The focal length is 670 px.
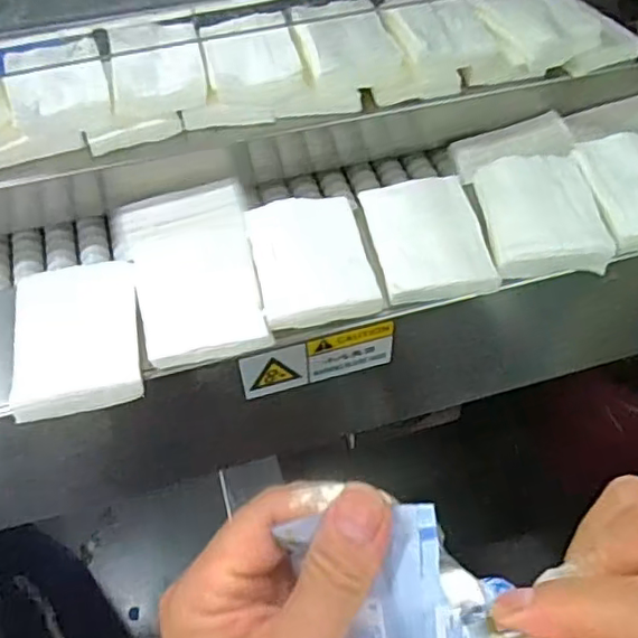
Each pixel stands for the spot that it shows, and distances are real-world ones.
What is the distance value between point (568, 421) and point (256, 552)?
957mm

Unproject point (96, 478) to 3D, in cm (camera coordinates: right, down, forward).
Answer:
(-31.9, 22.9, 96.4)

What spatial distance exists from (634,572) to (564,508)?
979 mm

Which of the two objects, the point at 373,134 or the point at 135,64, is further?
the point at 373,134

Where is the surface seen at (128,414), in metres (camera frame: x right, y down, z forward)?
(-0.284, 0.142, 0.998)

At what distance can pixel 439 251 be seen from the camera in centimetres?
43.4

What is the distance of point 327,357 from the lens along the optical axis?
0.447 metres

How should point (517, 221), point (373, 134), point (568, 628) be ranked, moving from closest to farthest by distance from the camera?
point (568, 628) → point (517, 221) → point (373, 134)

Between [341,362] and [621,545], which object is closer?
[621,545]

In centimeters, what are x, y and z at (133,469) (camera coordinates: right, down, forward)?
(-27.4, 22.3, 99.4)

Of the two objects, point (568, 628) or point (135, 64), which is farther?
point (135, 64)

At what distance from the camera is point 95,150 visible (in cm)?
52.4

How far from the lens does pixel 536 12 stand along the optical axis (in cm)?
55.7

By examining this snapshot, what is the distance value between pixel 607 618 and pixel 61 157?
49.1 centimetres

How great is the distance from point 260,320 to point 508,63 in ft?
1.069

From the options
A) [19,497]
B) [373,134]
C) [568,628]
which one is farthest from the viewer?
[19,497]

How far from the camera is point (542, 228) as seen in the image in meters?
0.440

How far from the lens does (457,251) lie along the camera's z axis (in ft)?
1.426

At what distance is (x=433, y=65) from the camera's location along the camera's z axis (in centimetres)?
53.6

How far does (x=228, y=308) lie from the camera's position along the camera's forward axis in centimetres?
41.6

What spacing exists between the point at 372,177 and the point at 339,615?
1.428ft

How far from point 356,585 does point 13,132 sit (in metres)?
0.437

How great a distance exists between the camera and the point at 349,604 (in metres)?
0.227
